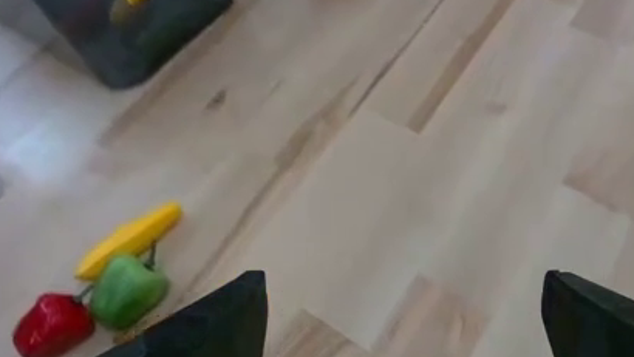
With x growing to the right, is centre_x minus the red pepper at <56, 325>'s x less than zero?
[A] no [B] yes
A
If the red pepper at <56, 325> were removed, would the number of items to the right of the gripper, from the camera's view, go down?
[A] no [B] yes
A
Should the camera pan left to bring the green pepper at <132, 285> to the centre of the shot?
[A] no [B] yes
B
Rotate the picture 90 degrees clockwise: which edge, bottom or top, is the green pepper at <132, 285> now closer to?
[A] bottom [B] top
B
